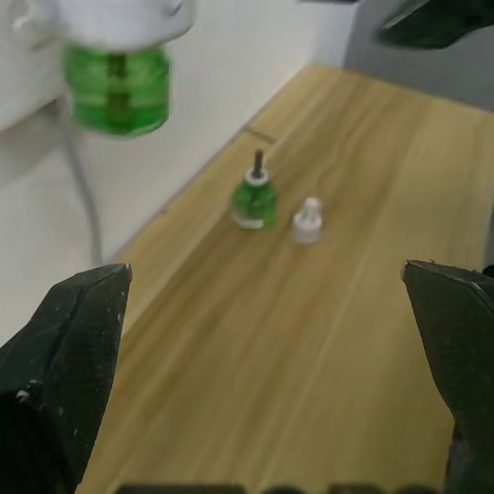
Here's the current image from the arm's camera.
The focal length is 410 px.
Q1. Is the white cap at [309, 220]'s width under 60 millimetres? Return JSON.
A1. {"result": true}

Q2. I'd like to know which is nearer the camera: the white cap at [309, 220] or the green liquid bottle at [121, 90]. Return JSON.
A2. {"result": "green liquid bottle"}

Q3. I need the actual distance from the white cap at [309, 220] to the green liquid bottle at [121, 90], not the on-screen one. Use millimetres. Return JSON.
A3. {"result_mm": 233}

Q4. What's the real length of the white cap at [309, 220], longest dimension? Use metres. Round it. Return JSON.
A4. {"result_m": 0.04}

